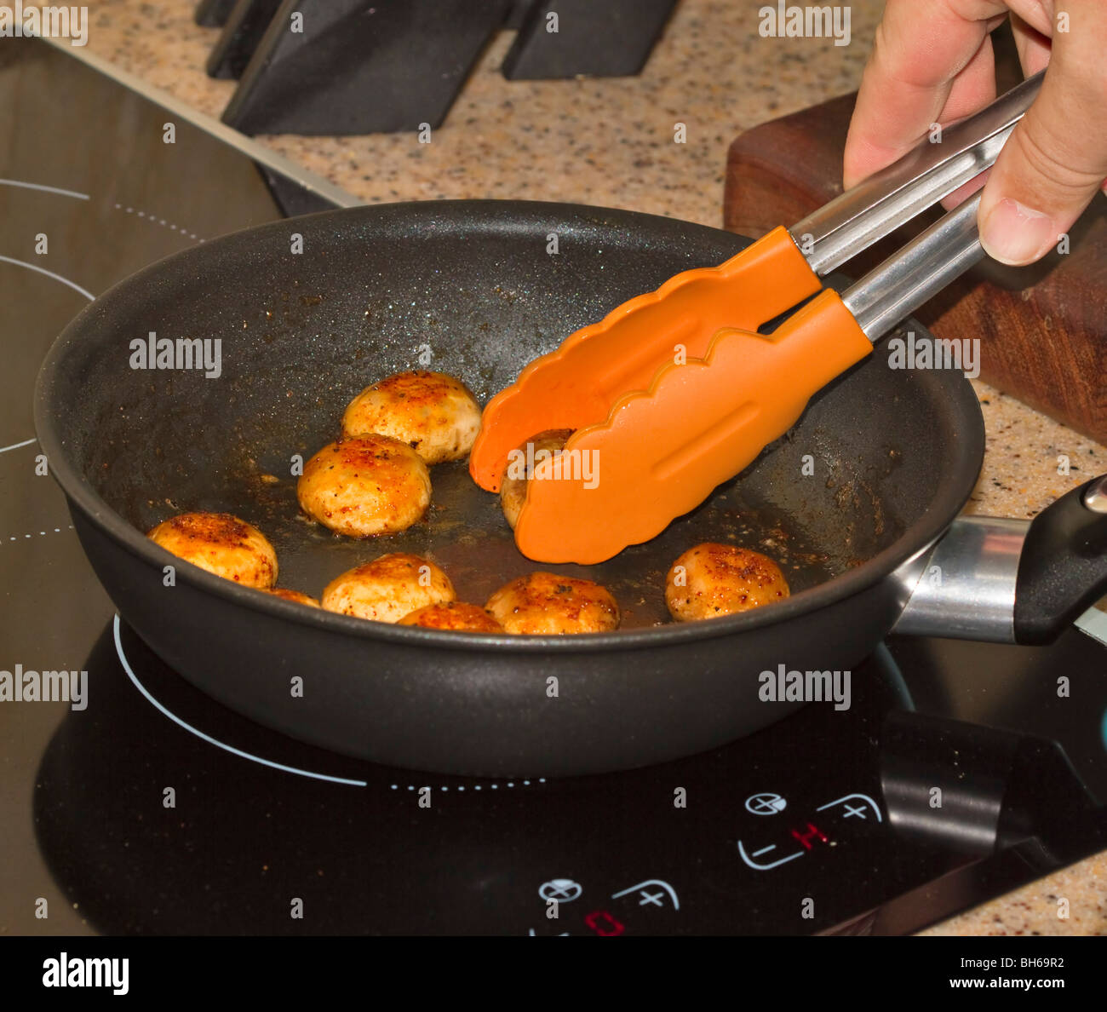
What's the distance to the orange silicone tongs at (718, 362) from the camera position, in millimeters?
About 586 mm.
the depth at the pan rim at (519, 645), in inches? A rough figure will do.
About 19 in.
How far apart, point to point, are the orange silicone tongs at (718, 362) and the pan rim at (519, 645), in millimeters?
About 133 mm.
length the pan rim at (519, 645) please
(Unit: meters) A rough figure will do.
About 0.23 m.
